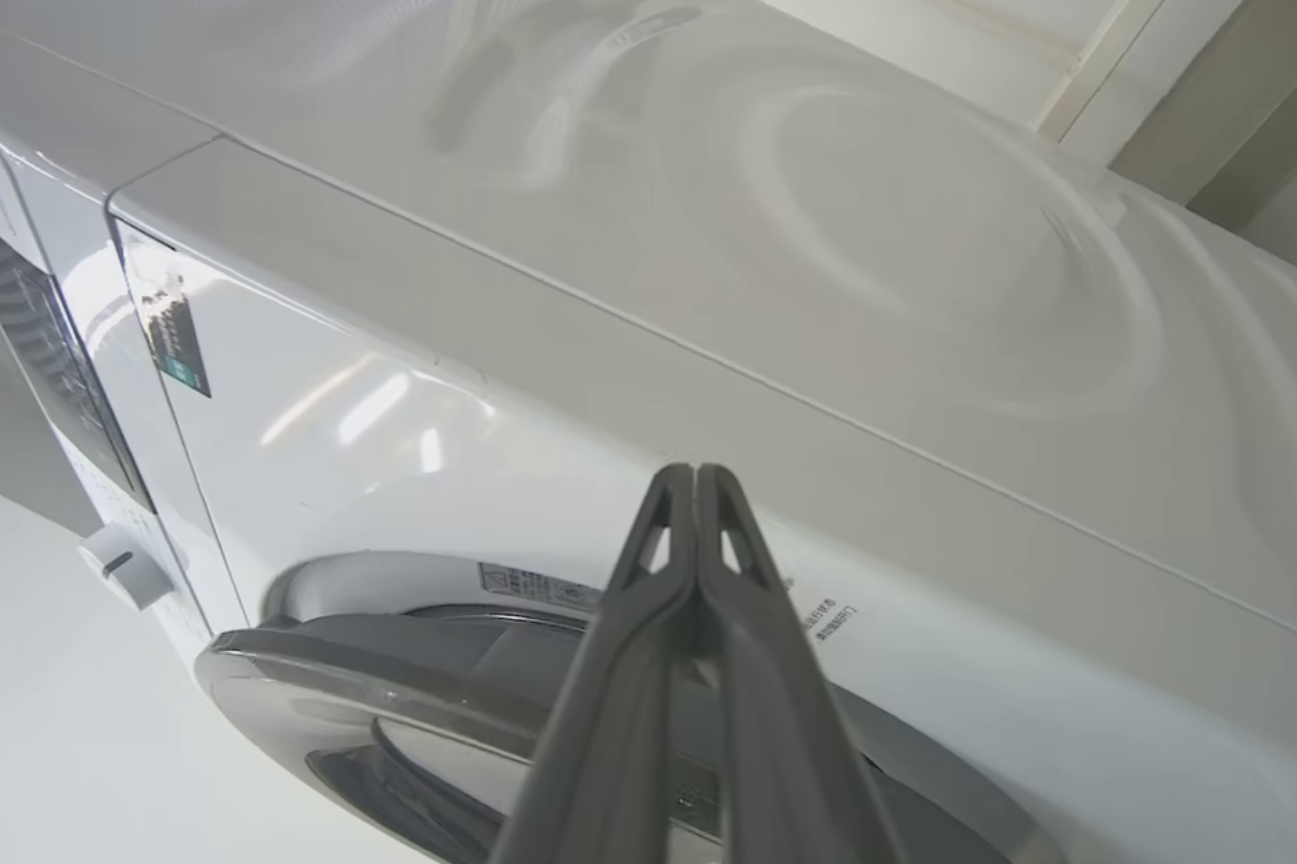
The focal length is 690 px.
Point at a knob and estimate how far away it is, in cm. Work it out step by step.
Position in the image: (126, 569)
Opposite edges: (95, 532), (155, 600)
Size in the image = sqrt((155 - 95)^2 + (600 - 532)^2) = 91 px
Physical size: about 5.1 cm
Depth = focal length * physical size / size in the image = 690 * 5.1 / 91 = 38.7 cm
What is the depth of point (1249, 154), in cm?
66.0
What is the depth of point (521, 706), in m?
0.212
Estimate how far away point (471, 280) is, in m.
0.199
